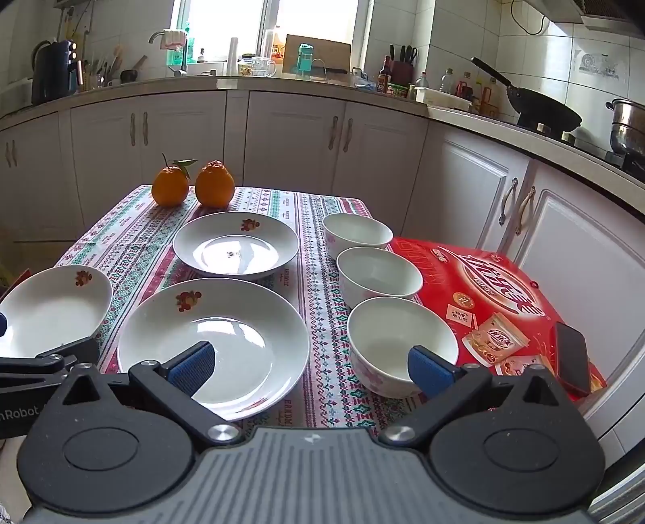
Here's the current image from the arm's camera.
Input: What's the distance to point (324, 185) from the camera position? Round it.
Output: 126 cm
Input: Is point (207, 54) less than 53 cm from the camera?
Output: No
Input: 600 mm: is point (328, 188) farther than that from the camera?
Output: Yes
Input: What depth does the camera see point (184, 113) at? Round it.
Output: 99 cm
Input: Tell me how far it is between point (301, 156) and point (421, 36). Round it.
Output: 101 cm
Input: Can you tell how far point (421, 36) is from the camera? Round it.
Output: 114 cm
